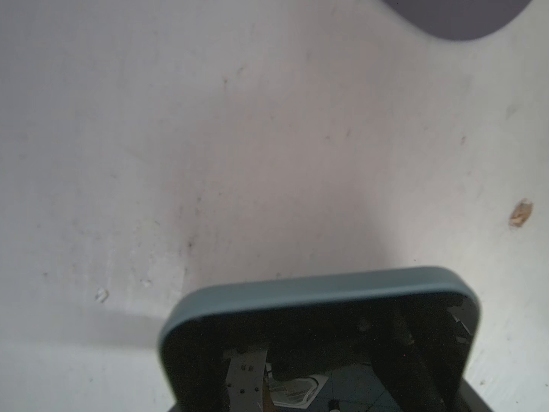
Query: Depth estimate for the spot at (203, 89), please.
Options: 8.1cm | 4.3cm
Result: 8.1cm
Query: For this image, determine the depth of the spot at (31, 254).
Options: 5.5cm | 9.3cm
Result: 9.3cm
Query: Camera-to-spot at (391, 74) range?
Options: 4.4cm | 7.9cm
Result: 7.9cm
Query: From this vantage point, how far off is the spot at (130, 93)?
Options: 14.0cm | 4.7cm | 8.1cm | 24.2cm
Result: 8.1cm
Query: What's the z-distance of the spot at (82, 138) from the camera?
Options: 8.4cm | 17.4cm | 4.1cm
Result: 8.4cm
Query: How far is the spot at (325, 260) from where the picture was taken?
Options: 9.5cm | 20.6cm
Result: 9.5cm
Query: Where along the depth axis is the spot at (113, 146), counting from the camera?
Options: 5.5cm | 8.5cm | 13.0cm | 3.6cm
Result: 8.5cm
